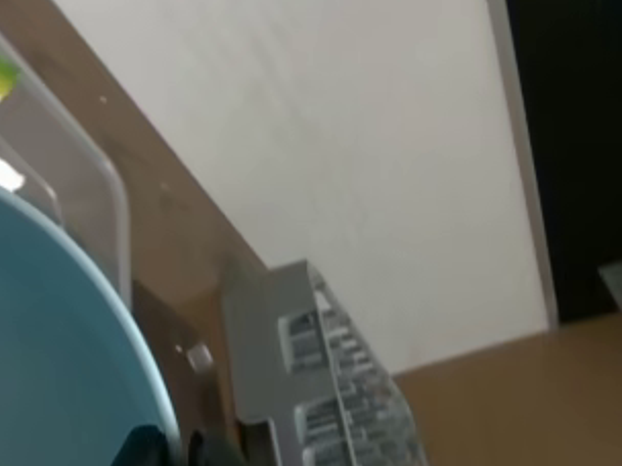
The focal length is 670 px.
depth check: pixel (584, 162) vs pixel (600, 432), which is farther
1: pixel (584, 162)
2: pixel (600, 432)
2
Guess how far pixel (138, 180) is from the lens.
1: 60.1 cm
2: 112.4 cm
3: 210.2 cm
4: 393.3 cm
1
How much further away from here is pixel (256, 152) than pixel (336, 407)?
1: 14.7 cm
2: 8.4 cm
1
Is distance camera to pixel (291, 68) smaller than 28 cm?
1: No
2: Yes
1
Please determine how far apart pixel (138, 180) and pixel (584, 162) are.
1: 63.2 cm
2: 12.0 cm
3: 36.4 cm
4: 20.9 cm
1
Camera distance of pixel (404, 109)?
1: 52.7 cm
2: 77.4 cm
2
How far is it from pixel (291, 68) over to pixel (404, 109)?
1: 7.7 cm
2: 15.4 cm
2
